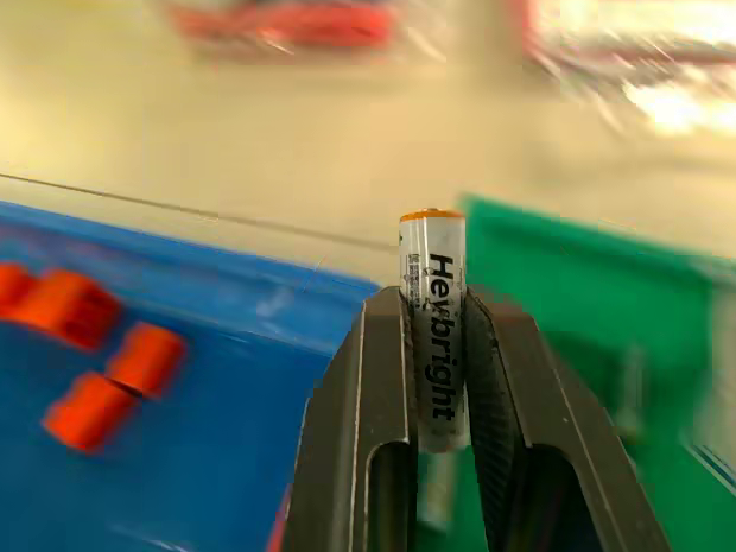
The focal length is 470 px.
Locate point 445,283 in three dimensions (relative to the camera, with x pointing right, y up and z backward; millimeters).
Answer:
(14, -1, -86)

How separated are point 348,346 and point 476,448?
27 millimetres

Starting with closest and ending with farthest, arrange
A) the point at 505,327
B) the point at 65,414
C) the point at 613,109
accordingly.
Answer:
the point at 505,327 → the point at 65,414 → the point at 613,109

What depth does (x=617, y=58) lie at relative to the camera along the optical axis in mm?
290

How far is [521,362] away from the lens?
66mm

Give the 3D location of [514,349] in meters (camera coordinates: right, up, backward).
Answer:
(0.021, -0.011, -0.069)

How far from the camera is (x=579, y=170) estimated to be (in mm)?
269

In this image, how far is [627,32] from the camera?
11.63 inches

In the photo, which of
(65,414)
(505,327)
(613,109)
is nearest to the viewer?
(505,327)

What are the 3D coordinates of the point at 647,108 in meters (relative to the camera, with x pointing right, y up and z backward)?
(0.172, 0.103, -0.285)

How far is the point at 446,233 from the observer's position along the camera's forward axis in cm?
8.7

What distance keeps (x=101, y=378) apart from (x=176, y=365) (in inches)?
1.33

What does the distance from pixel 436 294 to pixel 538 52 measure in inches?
10.44

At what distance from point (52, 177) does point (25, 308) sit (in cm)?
9.9

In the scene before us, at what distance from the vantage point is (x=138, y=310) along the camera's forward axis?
0.819 feet

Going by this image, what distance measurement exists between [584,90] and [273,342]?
24.0 cm

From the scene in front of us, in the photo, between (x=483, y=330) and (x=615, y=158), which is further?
(x=615, y=158)

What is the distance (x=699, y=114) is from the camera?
283 mm

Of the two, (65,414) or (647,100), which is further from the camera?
(647,100)

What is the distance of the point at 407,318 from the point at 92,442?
0.643ft

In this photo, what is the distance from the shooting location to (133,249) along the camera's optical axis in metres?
0.243

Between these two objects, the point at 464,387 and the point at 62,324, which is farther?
the point at 62,324

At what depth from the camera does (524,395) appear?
0.062 m
